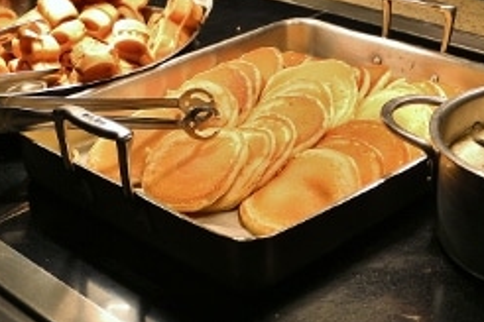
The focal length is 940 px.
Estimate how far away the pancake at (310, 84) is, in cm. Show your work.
Endpoints: (262, 96), (360, 96)
Actual size ≈ 11.8 cm
Apparent size = 360 − 262 = 98 px
Distance = focal length × actual size / apparent size = 940 × 11.8 / 98 = 113.2 cm
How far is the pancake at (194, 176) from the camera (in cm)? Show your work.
Endpoints: (144, 171), (240, 171)
Actual size ≈ 9.4 cm
Apparent size = 240 − 144 = 96 px
Distance = focal length × actual size / apparent size = 940 × 9.4 / 96 = 92.0 cm
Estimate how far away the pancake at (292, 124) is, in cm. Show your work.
Endpoints: (256, 110), (310, 145)
Actual size ≈ 7.0 cm
Apparent size = √((310 − 256)² + (145 − 110)²) = 64 px
Distance = focal length × actual size / apparent size = 940 × 7.0 / 64 = 102.8 cm
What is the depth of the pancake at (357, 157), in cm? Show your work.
Endpoints: (327, 134), (380, 178)
Actual size ≈ 7.0 cm
Apparent size = √((380 − 327)² + (178 − 134)²) = 69 px
Distance = focal length × actual size / apparent size = 940 × 7.0 / 69 = 95.4 cm
